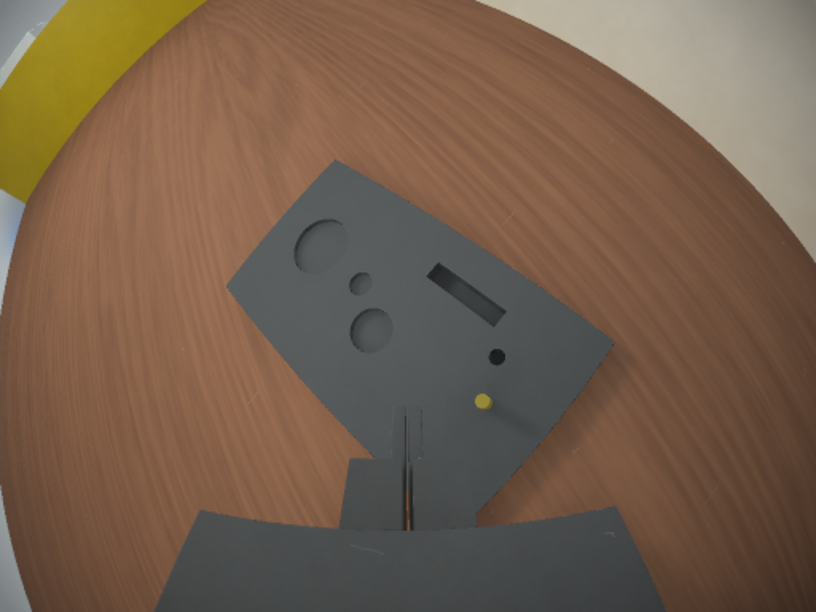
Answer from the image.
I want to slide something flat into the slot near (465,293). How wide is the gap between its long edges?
1.0 centimetres.

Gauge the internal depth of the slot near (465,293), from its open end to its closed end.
0.9 centimetres.

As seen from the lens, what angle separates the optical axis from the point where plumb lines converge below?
25 deg.

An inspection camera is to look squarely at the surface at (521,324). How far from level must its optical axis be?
90 deg.

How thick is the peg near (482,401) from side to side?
0.6 centimetres.

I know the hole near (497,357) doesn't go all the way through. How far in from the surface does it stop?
0.9 centimetres.

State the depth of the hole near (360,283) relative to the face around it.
0.4 centimetres.

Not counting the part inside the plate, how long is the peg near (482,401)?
1.8 centimetres.

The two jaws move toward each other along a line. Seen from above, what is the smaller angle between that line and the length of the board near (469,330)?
43 deg.

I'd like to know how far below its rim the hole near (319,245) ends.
0.4 centimetres.

